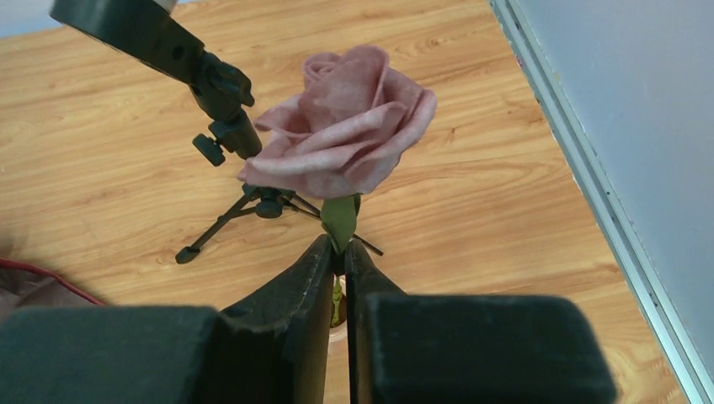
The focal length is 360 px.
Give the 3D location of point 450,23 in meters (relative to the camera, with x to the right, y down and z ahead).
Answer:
(0.119, -0.216, 0.441)

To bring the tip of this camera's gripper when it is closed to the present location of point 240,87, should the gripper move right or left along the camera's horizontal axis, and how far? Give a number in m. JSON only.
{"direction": "left", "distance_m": 0.048}

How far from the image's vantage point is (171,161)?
0.387m

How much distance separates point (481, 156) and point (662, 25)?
0.183 metres

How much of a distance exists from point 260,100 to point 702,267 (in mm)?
461

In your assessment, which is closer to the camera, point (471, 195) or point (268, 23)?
point (471, 195)

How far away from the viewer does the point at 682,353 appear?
33.0 centimetres

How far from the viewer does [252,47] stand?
44.0cm

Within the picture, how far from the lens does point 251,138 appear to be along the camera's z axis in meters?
0.232

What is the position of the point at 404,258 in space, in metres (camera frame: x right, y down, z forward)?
(0.048, 0.055, 0.338)

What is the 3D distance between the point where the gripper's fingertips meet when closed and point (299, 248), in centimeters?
20.4

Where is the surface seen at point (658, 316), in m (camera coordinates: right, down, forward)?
(0.296, 0.113, 0.348)

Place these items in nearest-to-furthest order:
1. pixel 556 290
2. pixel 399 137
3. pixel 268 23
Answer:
pixel 399 137 → pixel 556 290 → pixel 268 23

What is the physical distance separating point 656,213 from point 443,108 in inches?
9.30

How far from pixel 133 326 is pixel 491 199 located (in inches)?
14.13

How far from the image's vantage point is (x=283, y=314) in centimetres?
7.3

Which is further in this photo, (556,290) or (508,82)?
(508,82)

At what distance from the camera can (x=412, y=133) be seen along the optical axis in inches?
4.42

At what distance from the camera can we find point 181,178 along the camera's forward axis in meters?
0.379

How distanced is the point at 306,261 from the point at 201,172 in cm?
30.8

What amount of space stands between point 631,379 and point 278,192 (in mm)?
329

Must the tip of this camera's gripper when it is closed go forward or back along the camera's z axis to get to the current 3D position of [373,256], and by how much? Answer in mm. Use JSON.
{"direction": "forward", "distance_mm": 191}

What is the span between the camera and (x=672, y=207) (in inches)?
13.23

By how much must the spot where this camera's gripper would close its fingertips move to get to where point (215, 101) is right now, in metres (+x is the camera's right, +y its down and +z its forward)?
(-0.066, -0.069, 0.038)

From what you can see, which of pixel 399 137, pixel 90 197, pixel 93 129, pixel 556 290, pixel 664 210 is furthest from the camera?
pixel 93 129

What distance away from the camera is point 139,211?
367 millimetres

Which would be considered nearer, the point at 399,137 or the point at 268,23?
the point at 399,137
